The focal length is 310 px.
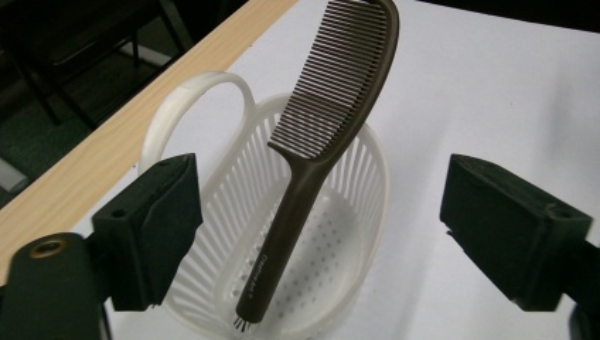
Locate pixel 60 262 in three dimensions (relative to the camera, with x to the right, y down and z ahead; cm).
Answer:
(-4.6, 1.8, 5.9)

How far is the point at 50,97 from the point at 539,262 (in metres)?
1.80

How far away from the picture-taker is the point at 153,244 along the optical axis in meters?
0.07

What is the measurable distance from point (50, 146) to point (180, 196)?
1.49 meters

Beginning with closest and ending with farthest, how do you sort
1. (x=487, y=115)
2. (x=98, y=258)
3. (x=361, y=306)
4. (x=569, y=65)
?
1. (x=98, y=258)
2. (x=361, y=306)
3. (x=487, y=115)
4. (x=569, y=65)

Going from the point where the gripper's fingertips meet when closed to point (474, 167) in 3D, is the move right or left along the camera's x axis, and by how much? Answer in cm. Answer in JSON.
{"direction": "right", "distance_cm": 4.0}

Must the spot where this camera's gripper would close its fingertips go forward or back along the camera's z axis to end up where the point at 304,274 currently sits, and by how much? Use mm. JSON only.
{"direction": "forward", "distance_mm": 107}

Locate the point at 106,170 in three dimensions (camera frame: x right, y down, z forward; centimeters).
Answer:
(-19.7, 0.0, 31.1)

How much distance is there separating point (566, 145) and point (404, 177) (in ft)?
0.52

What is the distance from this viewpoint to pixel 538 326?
0.20 m

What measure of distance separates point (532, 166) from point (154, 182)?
308mm

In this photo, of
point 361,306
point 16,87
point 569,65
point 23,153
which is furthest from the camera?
point 16,87

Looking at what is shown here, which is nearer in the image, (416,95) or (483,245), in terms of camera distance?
(483,245)

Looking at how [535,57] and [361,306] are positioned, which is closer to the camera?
[361,306]

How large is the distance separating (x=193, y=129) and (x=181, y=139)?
16 mm

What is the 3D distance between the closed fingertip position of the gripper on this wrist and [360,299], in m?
0.13

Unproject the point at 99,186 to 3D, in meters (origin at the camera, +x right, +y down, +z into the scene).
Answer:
(-0.198, 0.016, 0.301)

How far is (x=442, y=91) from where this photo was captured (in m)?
0.33

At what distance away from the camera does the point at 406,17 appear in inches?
16.21

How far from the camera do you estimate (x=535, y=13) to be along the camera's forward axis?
47.1 cm

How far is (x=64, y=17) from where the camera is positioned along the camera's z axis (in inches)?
35.49

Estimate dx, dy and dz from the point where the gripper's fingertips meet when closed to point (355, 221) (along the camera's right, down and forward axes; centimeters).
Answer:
(3.5, 3.3, 13.1)

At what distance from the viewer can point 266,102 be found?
0.639ft

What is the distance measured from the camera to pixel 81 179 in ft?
1.01

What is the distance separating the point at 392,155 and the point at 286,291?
0.15 meters

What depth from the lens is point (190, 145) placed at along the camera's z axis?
0.985 feet

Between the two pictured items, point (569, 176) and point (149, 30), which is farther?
point (149, 30)
